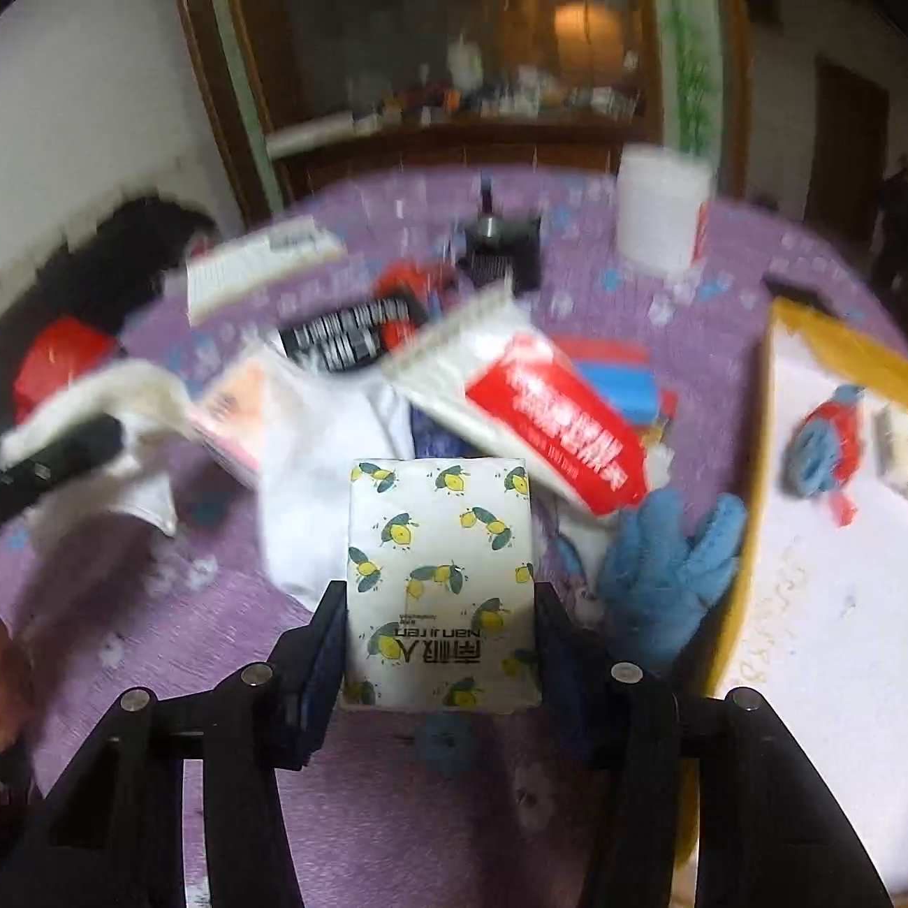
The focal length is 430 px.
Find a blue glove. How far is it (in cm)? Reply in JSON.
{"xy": [661, 581], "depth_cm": 11.1}
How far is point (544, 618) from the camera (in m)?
0.098
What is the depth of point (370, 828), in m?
0.109
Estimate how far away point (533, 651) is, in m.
0.100
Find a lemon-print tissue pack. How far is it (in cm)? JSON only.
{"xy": [439, 534], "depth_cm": 11.1}
